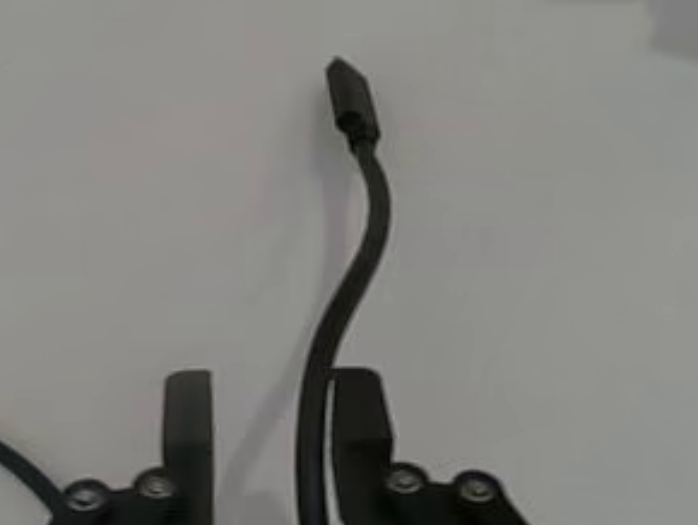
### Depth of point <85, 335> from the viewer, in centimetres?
approx. 26.0 centimetres

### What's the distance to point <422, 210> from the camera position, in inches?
approx. 10.2 inches

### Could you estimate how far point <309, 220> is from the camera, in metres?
approx. 0.265 metres

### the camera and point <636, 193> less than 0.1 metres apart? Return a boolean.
false

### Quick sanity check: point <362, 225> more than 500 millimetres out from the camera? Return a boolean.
false

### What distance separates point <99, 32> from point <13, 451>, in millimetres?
approx. 148 millimetres

